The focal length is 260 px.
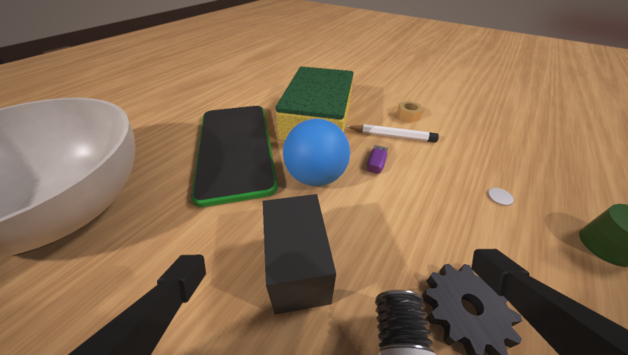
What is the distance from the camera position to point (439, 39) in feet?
1.729

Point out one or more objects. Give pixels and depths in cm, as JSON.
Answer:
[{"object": "gear", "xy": [464, 324], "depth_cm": 14.2}, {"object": "pencil", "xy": [396, 132], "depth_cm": 27.5}, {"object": "cylinder", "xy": [609, 235], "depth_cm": 17.3}, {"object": "block", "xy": [297, 254], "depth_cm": 13.5}, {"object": "coin", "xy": [500, 197], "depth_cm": 21.8}, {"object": "phone", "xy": [233, 157], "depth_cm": 24.3}]

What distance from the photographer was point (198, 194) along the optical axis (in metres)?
0.209

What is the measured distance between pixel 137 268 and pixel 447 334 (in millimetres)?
198

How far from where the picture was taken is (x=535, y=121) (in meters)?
0.307

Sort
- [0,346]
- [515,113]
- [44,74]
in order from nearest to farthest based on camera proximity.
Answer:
[0,346] → [515,113] → [44,74]

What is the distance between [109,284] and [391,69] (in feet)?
1.432

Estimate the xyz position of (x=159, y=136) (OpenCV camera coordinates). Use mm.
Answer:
(-169, -45, 280)

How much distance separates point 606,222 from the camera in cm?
17.5

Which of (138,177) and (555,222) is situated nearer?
(555,222)

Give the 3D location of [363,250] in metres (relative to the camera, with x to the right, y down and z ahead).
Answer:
(0.036, 0.052, 0.184)

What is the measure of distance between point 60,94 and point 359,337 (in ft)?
1.538

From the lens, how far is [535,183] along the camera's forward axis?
23.3 centimetres

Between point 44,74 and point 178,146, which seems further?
point 44,74

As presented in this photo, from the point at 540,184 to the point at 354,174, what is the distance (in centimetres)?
16.8

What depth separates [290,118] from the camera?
0.253m

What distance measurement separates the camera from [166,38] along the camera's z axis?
0.518 m

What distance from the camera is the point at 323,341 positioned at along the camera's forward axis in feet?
0.471
